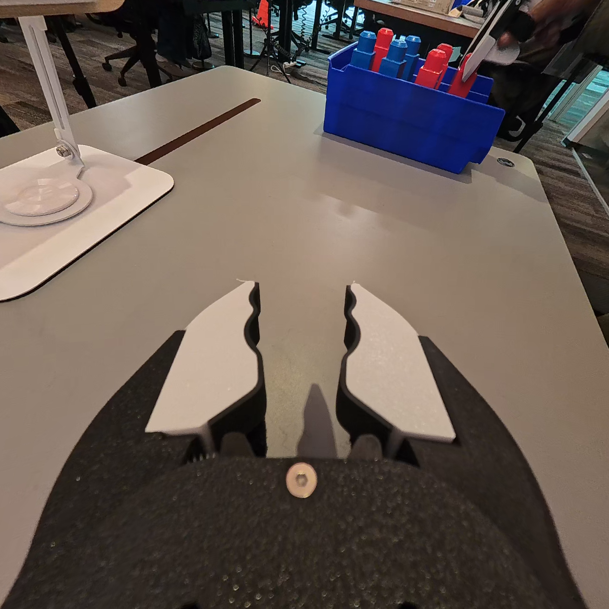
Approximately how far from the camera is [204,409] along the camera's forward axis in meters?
0.066

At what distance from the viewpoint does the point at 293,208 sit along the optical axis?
0.332 m

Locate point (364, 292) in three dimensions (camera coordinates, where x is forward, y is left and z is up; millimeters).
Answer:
(117, -27, 6)

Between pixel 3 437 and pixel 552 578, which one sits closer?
pixel 552 578

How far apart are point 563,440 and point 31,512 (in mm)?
357

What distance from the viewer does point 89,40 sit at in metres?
2.823

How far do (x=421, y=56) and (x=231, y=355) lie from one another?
6.364ft

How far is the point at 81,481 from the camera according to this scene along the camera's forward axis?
0.052 metres

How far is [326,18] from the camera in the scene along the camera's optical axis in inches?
178.91

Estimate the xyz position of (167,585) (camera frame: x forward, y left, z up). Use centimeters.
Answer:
(3.8, 2.0, -4.1)

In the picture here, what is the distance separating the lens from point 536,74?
49.63 inches

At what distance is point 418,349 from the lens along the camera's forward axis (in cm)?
8.6

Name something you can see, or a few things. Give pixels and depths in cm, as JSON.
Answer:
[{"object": "grey table", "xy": [329, 230], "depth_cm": 31.5}, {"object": "bin", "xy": [405, 121], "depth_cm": 42.8}, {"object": "dark strip", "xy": [197, 132], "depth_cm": 41.4}]

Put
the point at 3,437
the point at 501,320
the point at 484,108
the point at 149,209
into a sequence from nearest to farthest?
the point at 3,437 → the point at 501,320 → the point at 149,209 → the point at 484,108

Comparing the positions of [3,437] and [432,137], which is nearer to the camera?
[3,437]

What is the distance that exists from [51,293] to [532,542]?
12.07 inches

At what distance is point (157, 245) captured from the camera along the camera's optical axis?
26.0 centimetres

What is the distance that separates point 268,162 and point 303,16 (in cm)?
543.8
